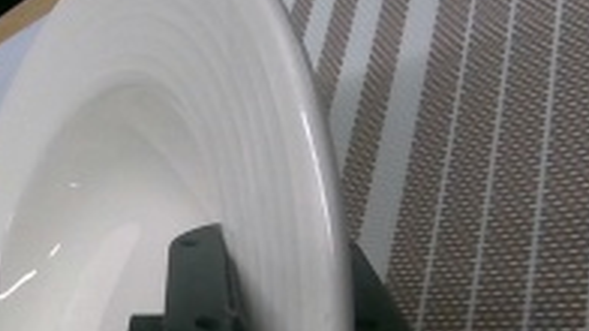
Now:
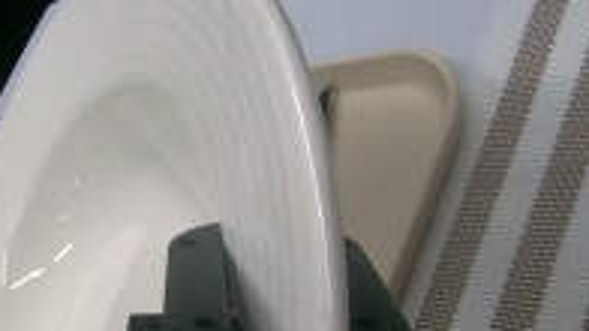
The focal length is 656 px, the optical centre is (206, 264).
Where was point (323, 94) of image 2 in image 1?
hidden
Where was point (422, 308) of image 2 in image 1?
hidden
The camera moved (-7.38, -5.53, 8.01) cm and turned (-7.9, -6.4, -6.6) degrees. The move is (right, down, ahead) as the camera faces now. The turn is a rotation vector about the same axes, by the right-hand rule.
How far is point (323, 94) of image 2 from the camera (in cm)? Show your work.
In image 1: hidden, so can't triangulate
Estimated depth ≈ 26.5 cm
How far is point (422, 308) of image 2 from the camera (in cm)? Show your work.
In image 1: hidden, so can't triangulate
Estimated depth ≈ 19.6 cm
